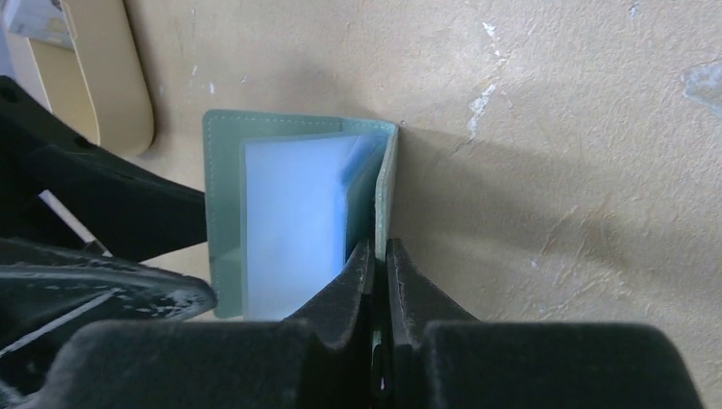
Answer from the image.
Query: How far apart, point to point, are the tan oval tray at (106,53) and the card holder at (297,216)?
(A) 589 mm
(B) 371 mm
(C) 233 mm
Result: C
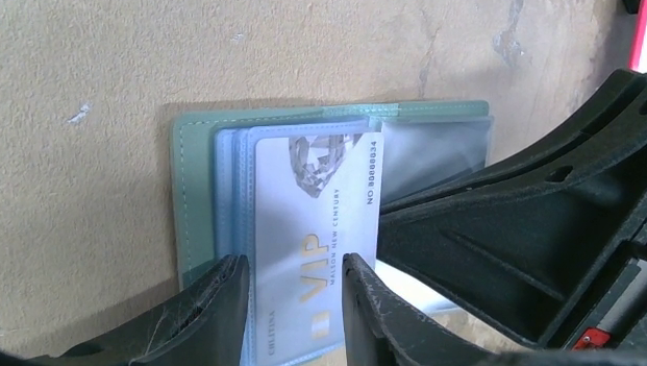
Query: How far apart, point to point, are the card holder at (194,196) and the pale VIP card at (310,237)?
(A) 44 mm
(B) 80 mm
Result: A
